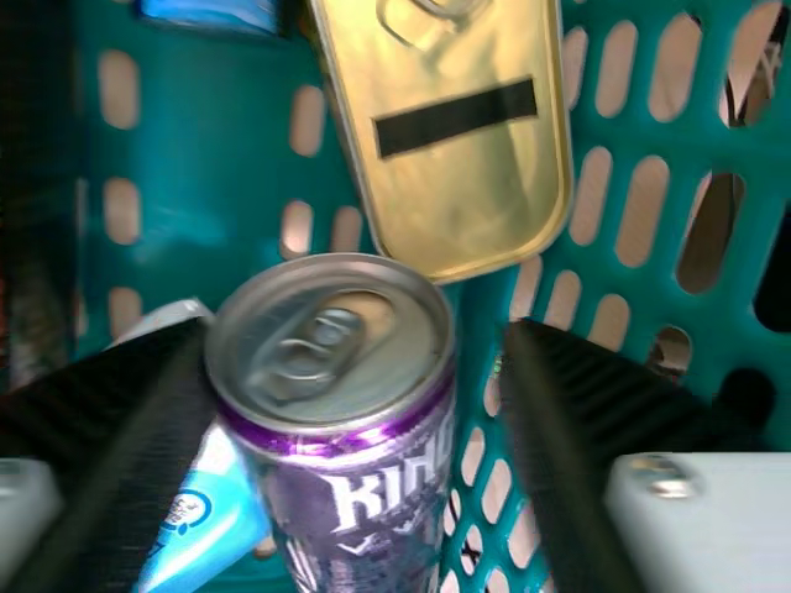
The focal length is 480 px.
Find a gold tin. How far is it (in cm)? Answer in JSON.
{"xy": [449, 93], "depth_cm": 11.7}
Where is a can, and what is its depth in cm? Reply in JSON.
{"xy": [330, 363], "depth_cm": 10.0}
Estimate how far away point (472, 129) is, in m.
0.121
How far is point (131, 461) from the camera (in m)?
0.080
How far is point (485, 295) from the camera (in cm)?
16.8
